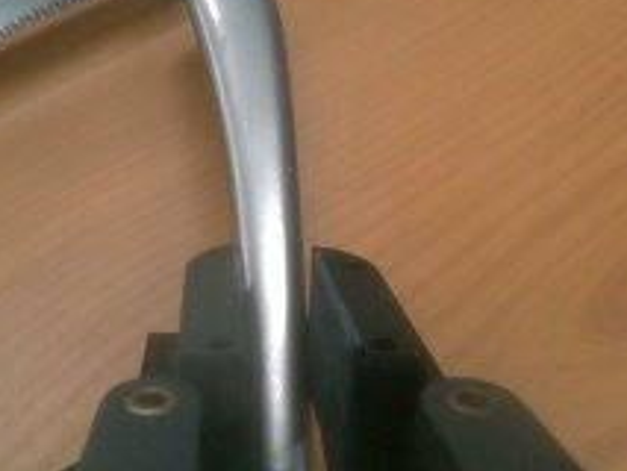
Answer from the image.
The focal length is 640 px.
The surface at column 584, row 66 lies at roughly 18.0 centimetres from the camera.
As the crow flies, the surface at column 257, row 72 to the surface at column 454, row 328 is 7.2 centimetres.
The estimated depth of the surface at column 66, row 78 from the camera is 14.1 centimetres.
